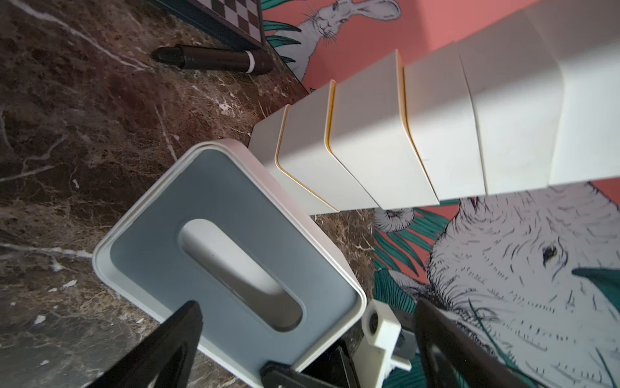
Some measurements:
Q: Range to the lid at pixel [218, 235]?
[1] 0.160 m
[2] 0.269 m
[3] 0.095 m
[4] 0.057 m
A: [1] 0.160 m
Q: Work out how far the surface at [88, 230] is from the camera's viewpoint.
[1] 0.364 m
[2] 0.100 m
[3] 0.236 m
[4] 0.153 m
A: [3] 0.236 m
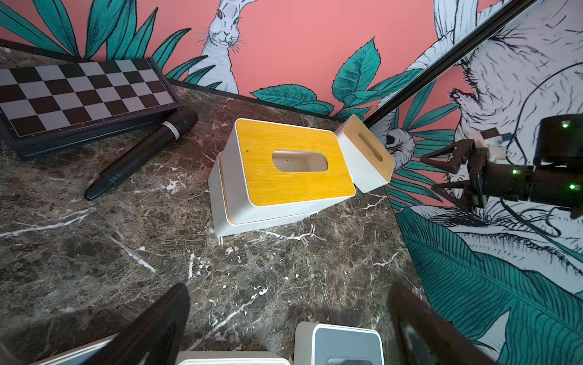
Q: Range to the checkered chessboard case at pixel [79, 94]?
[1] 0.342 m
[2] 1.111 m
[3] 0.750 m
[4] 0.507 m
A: [1] 0.342 m
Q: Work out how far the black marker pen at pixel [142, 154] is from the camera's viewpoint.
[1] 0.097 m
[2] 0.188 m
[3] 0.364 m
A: [3] 0.364 m
